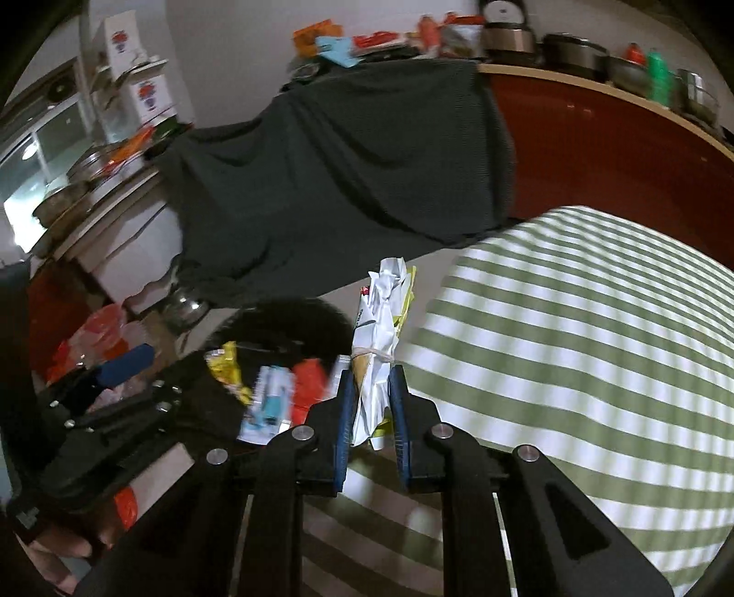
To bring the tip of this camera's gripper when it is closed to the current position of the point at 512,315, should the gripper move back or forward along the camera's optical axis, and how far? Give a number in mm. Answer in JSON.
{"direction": "forward", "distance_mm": 47}

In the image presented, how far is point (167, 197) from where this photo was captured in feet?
3.58

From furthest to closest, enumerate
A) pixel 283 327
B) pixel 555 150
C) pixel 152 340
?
pixel 152 340
pixel 555 150
pixel 283 327

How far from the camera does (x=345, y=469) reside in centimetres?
7.2

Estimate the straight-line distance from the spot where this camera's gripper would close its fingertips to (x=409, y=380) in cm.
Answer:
3.8

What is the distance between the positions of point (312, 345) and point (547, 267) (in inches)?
11.36

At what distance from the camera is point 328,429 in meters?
0.08

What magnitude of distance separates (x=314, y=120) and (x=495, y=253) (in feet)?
4.22

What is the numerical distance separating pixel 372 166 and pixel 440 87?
490 millimetres

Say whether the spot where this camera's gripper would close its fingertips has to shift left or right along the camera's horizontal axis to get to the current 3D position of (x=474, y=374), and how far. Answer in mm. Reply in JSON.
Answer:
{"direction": "right", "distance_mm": 59}

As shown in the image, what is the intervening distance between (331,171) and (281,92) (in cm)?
58.9

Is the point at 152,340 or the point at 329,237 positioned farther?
the point at 329,237

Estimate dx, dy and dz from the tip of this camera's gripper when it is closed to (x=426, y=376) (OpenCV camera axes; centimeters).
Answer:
(3.1, 0.3, 3.1)

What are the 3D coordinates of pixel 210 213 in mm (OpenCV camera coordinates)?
(-790, -467, 1163)

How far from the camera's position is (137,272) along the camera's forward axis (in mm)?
1064

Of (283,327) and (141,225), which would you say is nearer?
(283,327)

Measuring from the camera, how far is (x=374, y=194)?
1243 mm

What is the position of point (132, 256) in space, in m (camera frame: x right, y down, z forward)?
(-1.179, -0.255, 1.001)

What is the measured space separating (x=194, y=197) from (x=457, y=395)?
1453 millimetres

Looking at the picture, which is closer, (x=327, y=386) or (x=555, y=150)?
(x=327, y=386)

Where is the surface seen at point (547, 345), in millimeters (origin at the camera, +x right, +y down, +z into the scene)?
(111, 23, 153)

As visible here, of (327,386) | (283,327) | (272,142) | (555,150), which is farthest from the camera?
(272,142)

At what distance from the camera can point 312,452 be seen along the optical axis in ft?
0.24

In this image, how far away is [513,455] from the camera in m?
0.07

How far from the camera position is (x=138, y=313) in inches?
47.12

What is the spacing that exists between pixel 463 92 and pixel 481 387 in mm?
1142

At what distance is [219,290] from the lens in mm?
1218
